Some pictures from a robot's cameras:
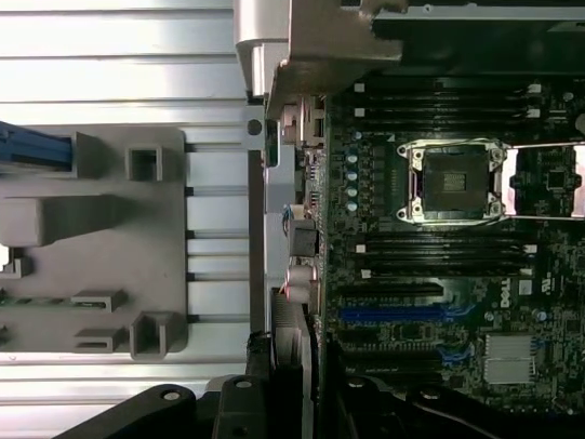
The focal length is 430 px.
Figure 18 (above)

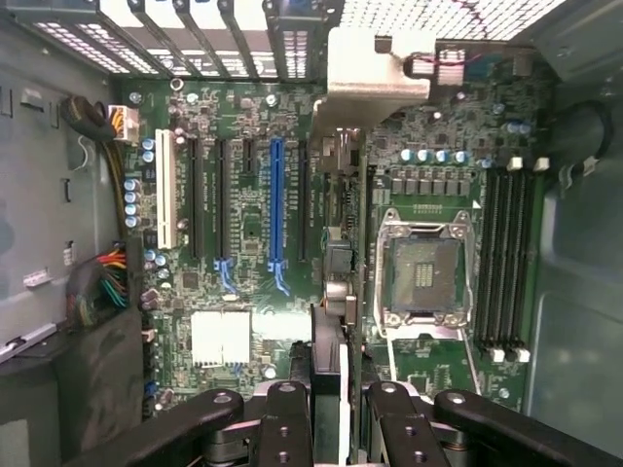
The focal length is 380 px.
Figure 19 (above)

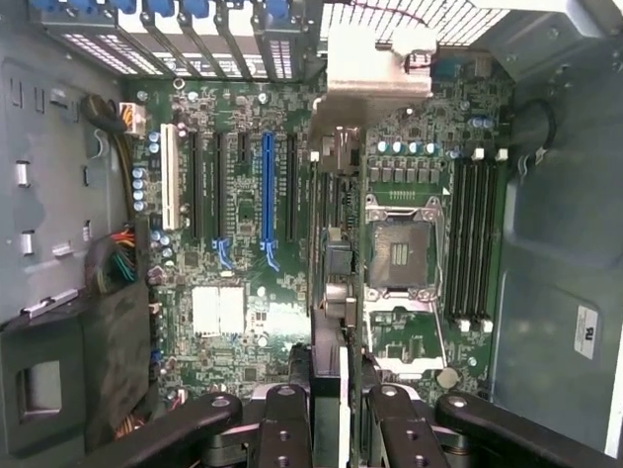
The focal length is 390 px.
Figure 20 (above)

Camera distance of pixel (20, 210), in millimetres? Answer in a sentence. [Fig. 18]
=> Pixel (20, 210) has a depth from the camera of 237 mm.
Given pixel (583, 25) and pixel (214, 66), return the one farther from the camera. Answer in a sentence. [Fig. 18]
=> Of pixel (583, 25) and pixel (214, 66), the more distant from the viewpoint is pixel (214, 66).
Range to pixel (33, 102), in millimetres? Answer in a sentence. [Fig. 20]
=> Pixel (33, 102) sits 219 mm from the camera.
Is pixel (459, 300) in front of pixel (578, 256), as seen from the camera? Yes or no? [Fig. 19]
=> No.
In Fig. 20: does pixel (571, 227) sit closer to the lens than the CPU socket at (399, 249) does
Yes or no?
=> Yes.
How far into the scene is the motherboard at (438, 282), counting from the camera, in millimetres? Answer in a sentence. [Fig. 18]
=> The z-distance from the camera to the motherboard at (438, 282) is 381 mm.
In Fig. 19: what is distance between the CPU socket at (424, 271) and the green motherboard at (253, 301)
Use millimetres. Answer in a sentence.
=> The estimated distance from the green motherboard at (253, 301) to the CPU socket at (424, 271) is 134 mm.
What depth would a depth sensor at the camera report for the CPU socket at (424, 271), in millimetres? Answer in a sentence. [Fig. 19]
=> The scene depth at the CPU socket at (424, 271) is 298 mm.
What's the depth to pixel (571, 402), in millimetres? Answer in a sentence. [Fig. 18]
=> The camera is separated from pixel (571, 402) by 397 mm.
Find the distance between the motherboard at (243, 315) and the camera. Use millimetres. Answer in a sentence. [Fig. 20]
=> The camera is separated from the motherboard at (243, 315) by 338 mm.
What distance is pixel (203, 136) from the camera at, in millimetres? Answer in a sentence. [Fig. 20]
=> The depth of pixel (203, 136) is 325 mm.
